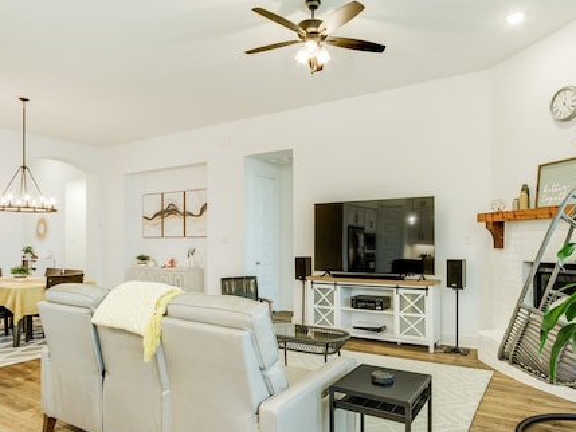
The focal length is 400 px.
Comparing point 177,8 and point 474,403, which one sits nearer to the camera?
point 474,403

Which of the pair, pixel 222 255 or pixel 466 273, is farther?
pixel 222 255

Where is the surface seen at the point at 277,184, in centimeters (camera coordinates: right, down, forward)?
(-17, -52, 685)

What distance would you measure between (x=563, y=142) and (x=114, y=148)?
747cm

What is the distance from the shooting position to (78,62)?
4.35 meters

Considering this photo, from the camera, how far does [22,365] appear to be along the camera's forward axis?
13.0ft

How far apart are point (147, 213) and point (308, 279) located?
4.15m

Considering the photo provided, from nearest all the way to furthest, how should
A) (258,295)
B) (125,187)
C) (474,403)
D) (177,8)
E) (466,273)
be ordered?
(474,403) < (177,8) < (466,273) < (258,295) < (125,187)

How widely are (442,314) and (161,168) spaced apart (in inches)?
211

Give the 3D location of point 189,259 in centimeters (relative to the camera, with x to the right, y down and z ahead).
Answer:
(-169, 78, 704)

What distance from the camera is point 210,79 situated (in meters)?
4.77

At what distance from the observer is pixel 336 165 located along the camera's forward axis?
17.6ft

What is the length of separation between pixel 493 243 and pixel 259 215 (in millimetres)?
3564

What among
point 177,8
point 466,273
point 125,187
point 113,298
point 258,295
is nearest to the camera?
point 113,298

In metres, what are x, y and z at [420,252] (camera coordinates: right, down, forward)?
(1.52, 0.42, 4.42)

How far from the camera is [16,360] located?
163 inches

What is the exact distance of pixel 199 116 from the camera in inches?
242

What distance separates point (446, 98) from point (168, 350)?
4154mm

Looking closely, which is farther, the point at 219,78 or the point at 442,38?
the point at 219,78

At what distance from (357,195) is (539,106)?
221 cm

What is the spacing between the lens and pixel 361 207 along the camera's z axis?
15.9 feet

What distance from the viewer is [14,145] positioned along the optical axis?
23.0 feet

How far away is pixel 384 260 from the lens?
15.2 ft
